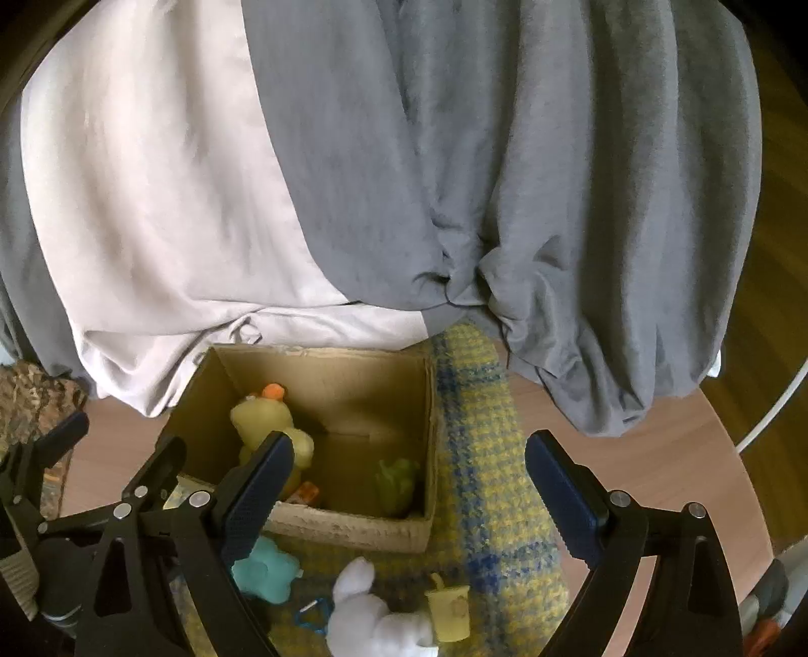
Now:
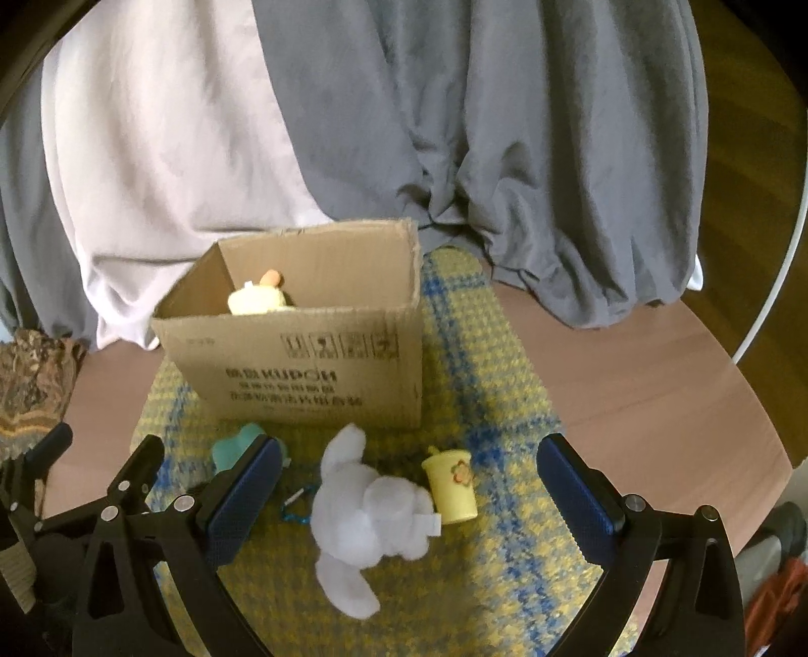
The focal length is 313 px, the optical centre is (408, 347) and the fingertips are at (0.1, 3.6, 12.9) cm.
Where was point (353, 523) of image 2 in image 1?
[365, 649]
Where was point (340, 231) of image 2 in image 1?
[349, 358]
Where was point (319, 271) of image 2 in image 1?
[326, 389]
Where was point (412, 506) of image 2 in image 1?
[415, 643]
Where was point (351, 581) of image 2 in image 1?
out of view
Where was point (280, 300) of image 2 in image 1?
[285, 416]
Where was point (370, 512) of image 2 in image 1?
[380, 643]
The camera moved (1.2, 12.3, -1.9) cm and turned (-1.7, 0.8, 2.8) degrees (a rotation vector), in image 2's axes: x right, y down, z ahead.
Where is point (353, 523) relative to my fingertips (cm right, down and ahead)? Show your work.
In image 1: (365, 649)
Lens distortion: too large to triangulate
Depth ~ 18.7 cm
Right of the camera ~ -3.7 cm
Down from the camera ~ 12.0 cm
From the fingertips = (right, down, depth) - fingertips = (-3.7, 12.0, 18.7) - (0.1, 3.6, 12.9) = (-3.8, 8.4, 5.8) cm
Between the fingers? no
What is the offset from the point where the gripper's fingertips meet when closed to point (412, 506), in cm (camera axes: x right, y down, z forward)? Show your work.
In image 1: (415, 643)
Lens distortion: too large to triangulate
Depth ~ 19.4 cm
Right of the camera ~ 0.3 cm
Down from the camera ~ 10.9 cm
From the fingertips = (right, down, depth) - fingertips = (0.3, 10.9, 19.4) - (0.1, 3.6, 12.9) = (0.2, 7.3, 6.5) cm
Between the fingers? no
